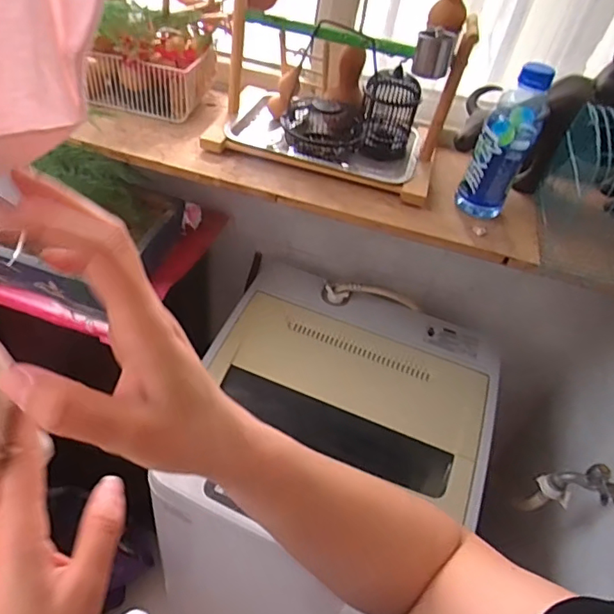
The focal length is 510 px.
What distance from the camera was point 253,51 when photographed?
1022mm

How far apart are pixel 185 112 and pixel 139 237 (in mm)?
218

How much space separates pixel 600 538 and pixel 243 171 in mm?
779

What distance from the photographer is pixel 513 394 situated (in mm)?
1147

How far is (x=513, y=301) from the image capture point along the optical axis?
1003mm

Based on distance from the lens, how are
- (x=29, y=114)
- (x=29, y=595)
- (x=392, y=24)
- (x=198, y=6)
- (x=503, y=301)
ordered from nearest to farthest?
1. (x=29, y=595)
2. (x=29, y=114)
3. (x=198, y=6)
4. (x=392, y=24)
5. (x=503, y=301)

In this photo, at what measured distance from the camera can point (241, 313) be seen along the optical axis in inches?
36.49

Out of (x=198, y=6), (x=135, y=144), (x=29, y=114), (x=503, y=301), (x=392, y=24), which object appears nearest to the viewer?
(x=29, y=114)

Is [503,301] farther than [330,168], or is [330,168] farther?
[503,301]

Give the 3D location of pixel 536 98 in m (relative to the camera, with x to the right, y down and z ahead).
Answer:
(0.285, -0.260, 0.640)

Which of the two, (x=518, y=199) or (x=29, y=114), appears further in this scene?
(x=518, y=199)

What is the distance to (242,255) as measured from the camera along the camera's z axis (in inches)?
42.45

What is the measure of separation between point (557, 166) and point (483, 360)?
14.00 inches

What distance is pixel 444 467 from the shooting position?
84.4cm

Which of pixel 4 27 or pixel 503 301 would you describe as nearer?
pixel 4 27

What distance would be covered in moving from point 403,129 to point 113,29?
1.589 feet

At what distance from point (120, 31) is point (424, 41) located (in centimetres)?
46.8

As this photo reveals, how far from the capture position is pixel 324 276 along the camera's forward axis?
1.076 meters

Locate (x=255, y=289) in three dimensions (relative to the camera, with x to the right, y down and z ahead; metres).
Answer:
(-0.102, -0.035, 0.999)

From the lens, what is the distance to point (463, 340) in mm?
959

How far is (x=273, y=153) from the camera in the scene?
2.488 ft

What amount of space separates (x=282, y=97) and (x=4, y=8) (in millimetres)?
612

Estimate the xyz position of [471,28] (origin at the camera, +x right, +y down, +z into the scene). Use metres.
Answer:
(0.212, -0.361, 0.658)
